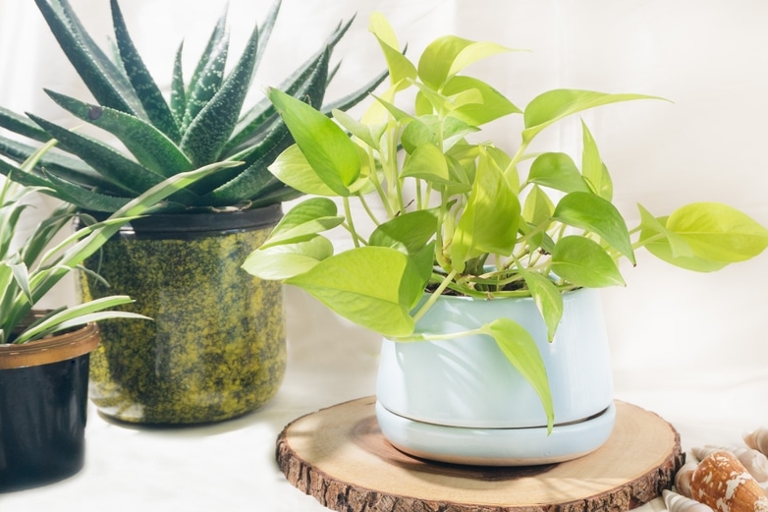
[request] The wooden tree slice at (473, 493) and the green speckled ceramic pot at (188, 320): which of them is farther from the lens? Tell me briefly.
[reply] The green speckled ceramic pot sits farther back.
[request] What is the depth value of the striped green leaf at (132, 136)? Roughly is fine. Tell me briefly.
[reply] Close to 855 mm.
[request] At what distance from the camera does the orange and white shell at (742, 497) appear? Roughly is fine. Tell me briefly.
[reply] Roughly 779 mm from the viewpoint.
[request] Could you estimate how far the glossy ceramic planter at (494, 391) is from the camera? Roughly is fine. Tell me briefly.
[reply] Roughly 797 mm.
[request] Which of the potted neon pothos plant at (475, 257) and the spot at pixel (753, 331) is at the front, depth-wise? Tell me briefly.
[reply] Looks like the potted neon pothos plant at (475, 257).
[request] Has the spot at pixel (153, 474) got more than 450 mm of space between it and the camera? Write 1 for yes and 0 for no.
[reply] 1
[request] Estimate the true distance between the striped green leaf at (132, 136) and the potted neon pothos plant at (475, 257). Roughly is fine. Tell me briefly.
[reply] It comes to 226 mm.
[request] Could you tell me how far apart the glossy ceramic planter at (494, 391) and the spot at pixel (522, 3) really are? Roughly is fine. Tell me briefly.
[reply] That's roughly 390 mm.
